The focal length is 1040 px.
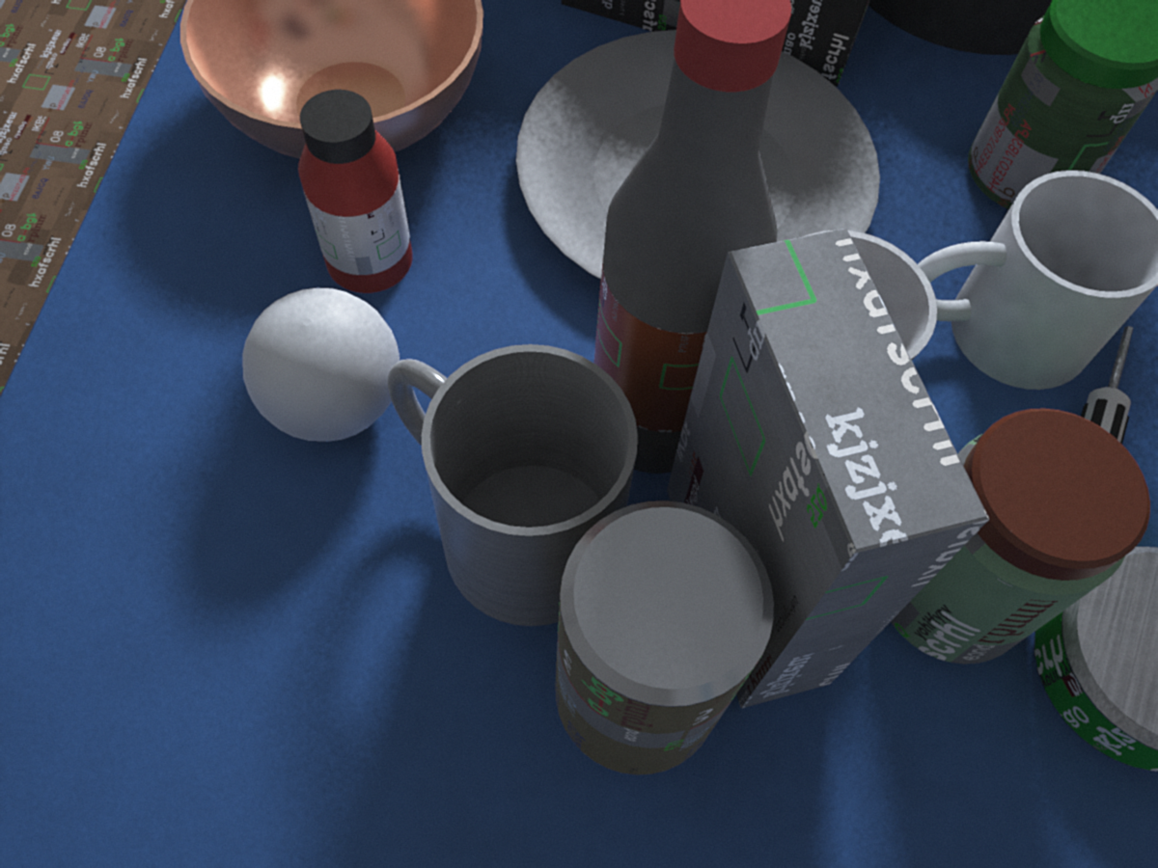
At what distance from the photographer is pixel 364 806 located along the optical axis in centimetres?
40.1

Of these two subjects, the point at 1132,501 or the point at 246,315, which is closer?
the point at 1132,501

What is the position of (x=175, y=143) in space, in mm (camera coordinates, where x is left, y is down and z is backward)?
(215, -155, -554)

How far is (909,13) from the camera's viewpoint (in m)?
0.602

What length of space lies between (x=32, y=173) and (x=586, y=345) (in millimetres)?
1170

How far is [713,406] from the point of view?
0.366 metres

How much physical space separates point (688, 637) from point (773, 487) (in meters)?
0.053

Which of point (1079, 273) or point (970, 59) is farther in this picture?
point (970, 59)

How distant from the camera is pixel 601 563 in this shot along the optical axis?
321mm

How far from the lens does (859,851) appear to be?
399 millimetres

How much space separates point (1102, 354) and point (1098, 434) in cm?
17.4

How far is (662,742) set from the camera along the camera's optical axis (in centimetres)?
35.1

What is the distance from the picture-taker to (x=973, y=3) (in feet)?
1.894

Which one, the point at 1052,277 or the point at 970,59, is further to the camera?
the point at 970,59

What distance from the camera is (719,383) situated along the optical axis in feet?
1.157

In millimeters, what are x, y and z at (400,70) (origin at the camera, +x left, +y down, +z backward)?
(99, -202, -577)

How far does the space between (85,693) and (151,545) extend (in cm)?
6.6
